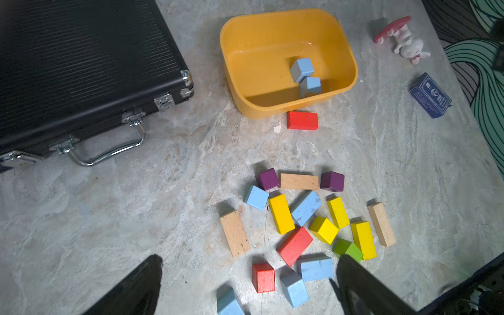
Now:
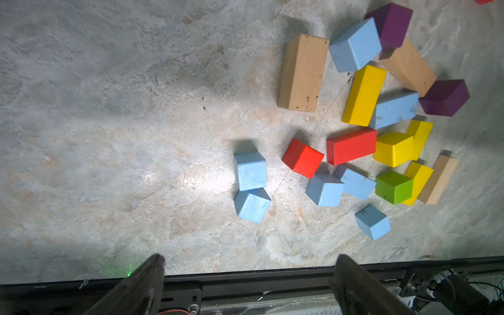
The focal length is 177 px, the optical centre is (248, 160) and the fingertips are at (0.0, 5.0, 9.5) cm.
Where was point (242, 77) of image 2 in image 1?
[202, 249]
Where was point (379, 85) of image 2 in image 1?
[285, 202]
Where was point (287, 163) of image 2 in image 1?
[255, 287]
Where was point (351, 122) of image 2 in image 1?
[282, 233]
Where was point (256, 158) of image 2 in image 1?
[229, 299]
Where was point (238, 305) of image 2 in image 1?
out of view
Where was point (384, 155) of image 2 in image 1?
[320, 237]
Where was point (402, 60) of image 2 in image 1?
[288, 183]
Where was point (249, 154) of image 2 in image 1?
[225, 297]
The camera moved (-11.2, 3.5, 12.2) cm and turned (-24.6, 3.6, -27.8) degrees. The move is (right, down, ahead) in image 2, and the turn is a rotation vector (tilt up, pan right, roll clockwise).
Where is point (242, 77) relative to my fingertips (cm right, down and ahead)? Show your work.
Same point in image 1: (202, 249)
Lens distortion: small
Corrected for the turn = (202, 249) rotated by (24.6, -3.6, 27.8) degrees = (178, 139)
Disparity in x = 178 − 242 = -64 px
Pixels from centre = 178 − 248 = -70 px
Depth = (focal length × move right − pixels from centre × move ahead) / disparity = (177 × (-11.2) − (-70) × 12.2) / (-64) = (-1982.4 − (-854)) / (-64) = -1128.4 / (-64) = 17.6 cm
Right of the camera ≈ -0.6 cm
Down from the camera ≈ -7.8 cm
Offset = (right, down, depth) − fingertips = (-0.6, -7.8, 17.6) − (0.0, 5.0, 9.5) = (-0.6, -12.8, 8.1) cm
If I closed now, would that point be between the fingertips? no
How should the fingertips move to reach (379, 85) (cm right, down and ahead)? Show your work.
Same point in image 1: (285, 202)
Lens distortion: small
Corrected for the turn = (285, 202) rotated by (24.6, -3.6, 27.8) degrees = (268, 137)
Disparity in x = 268 − 379 = -111 px
Pixels from centre = 268 − 248 = 20 px
Depth = (focal length × move right − pixels from centre × move ahead) / disparity = (177 × (-11.2) − 20 × 12.2) / (-111) = (-1982.4 − 244) / (-111) = -2226.4 / (-111) = 20.1 cm
Right of the camera ≈ 14.9 cm
Down from the camera ≈ -8.0 cm
Offset = (right, down, depth) − fingertips = (14.9, -8.0, 20.1) − (0.0, 5.0, 9.5) = (14.9, -13.0, 10.6) cm
If I closed now, would that point be between the fingertips? no
